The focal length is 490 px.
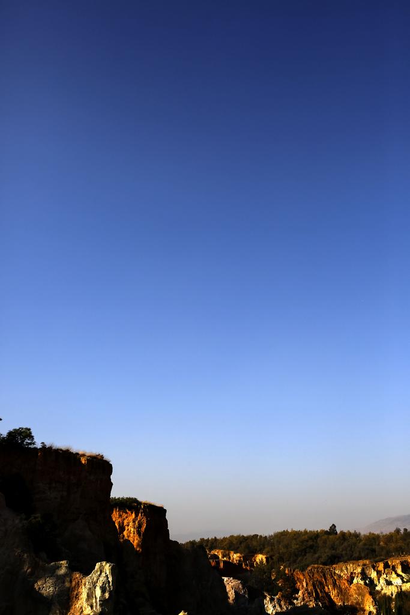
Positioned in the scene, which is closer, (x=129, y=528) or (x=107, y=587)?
(x=107, y=587)

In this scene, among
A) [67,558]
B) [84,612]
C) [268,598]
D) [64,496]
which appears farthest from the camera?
[268,598]

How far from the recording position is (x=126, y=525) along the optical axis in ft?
130

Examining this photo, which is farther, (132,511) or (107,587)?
(132,511)

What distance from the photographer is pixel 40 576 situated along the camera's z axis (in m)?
21.5

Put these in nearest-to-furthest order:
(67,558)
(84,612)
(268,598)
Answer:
(84,612), (67,558), (268,598)

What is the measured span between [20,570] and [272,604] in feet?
221

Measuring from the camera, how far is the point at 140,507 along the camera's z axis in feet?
133

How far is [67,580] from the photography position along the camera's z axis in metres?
21.7

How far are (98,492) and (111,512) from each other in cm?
993

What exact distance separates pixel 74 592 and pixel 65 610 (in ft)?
2.37

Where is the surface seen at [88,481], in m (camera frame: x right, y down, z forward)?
(-7.36, 11.02, 31.08)

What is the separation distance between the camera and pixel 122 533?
128 ft

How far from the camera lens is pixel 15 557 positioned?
2172 cm

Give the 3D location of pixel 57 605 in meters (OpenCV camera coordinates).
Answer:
(-6.30, 12.73, 21.05)

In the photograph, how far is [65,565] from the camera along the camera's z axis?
2220cm

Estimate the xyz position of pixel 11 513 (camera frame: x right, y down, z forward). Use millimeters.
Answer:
(-9349, 9945, 23781)

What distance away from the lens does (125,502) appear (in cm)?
4181

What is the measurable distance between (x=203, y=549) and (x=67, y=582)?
107ft

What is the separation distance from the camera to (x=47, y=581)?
21500mm

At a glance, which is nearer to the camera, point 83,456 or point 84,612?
point 84,612

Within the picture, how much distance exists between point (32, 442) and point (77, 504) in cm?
459

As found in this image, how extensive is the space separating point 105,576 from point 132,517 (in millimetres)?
19082
